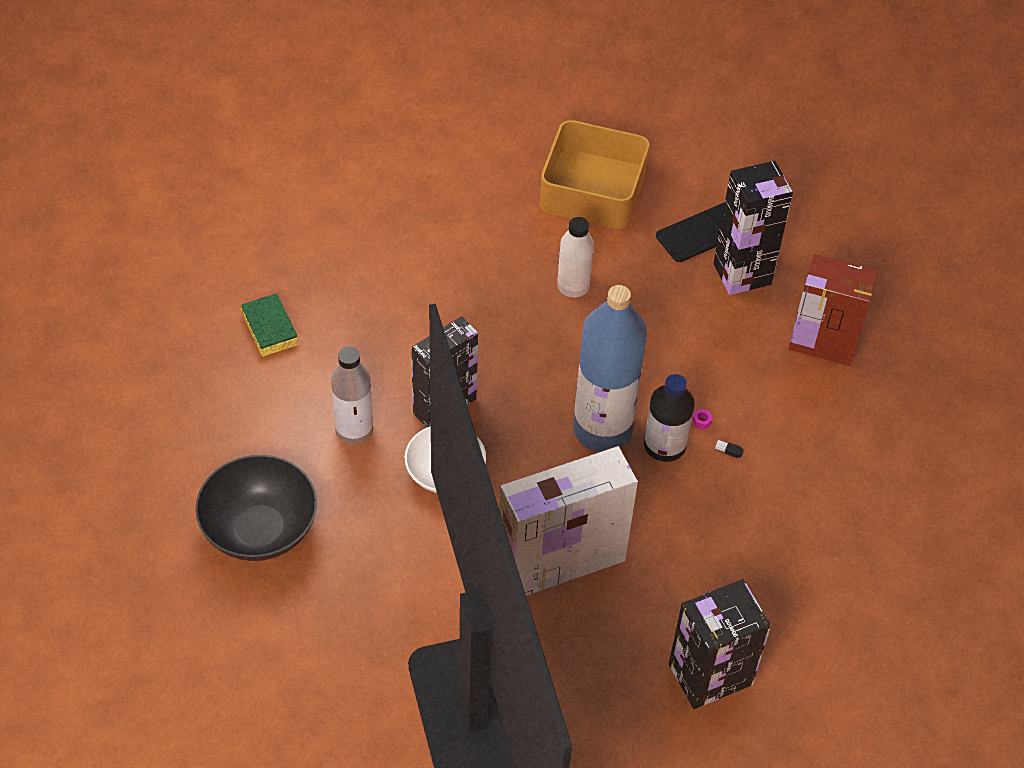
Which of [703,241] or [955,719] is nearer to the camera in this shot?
[955,719]

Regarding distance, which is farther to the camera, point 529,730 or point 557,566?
point 557,566

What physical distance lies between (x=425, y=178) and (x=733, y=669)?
102.0 cm

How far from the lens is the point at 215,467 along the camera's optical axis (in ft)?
8.357

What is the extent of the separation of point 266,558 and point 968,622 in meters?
0.966

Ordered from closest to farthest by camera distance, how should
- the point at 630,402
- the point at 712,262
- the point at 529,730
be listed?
1. the point at 529,730
2. the point at 630,402
3. the point at 712,262

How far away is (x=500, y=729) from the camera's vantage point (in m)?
2.307

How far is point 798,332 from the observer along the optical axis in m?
2.667

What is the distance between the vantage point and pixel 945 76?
3072 mm

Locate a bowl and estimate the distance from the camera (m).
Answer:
(256,507), 2.504 m

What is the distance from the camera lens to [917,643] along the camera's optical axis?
241.2 centimetres

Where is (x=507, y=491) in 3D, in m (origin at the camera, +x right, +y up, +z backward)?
(-0.006, -0.139, -2.295)

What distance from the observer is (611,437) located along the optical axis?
2554 millimetres

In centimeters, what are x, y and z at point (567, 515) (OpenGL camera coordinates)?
(7.2, -17.1, -230.7)

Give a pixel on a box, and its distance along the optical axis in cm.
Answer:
[569, 519], 231.7 cm

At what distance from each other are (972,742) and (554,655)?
0.561 m

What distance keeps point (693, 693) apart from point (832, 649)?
0.218 meters

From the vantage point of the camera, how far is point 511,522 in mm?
2302

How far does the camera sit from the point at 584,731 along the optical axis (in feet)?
7.612
